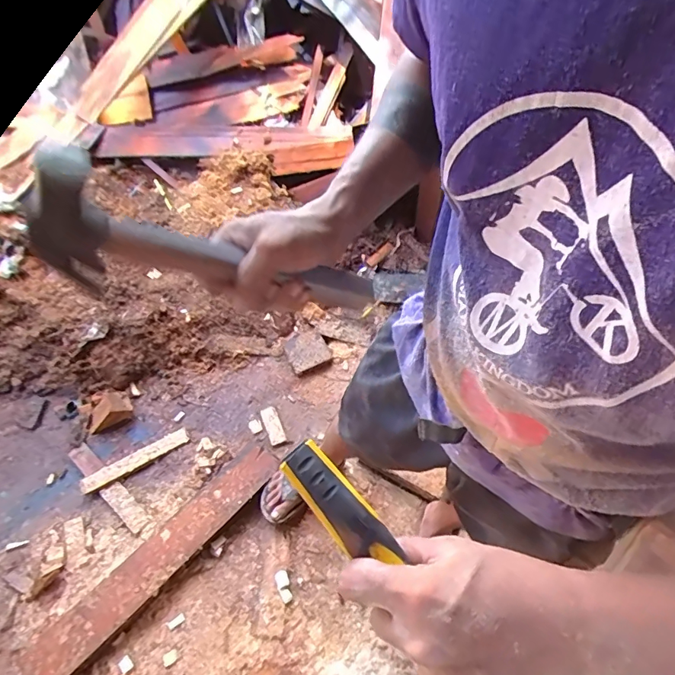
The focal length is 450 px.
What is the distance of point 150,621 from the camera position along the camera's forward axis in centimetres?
105.5

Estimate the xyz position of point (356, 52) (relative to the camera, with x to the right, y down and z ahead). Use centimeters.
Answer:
(6.7, -102.6, 160.6)

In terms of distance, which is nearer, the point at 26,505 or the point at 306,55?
the point at 26,505

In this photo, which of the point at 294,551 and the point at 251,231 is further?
the point at 294,551

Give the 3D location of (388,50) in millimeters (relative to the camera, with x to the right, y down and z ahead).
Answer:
(171, -969, 1505)

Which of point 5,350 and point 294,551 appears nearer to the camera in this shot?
point 294,551

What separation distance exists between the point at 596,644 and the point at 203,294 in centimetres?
138.6

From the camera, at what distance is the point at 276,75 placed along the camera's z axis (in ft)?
5.526

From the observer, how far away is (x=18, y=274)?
1.533 m

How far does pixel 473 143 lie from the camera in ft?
0.794

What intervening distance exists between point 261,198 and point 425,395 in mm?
1198

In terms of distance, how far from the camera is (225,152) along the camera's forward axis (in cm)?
159.1

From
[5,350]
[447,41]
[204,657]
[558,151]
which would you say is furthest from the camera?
[5,350]

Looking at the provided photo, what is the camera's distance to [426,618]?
0.766ft

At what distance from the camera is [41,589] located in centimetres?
110.5

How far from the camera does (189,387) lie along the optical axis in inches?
55.60

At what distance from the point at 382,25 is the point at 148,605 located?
187.0 centimetres

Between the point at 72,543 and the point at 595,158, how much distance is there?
140.0 centimetres

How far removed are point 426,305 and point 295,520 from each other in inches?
36.32

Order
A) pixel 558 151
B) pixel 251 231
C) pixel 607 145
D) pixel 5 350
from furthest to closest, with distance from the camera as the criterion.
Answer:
pixel 5 350 > pixel 251 231 > pixel 558 151 > pixel 607 145

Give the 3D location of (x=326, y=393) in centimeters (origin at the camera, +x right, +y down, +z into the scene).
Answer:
(-3.4, 17.2, 137.1)

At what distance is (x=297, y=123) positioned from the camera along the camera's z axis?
1656 mm

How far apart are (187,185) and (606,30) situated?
5.182 ft
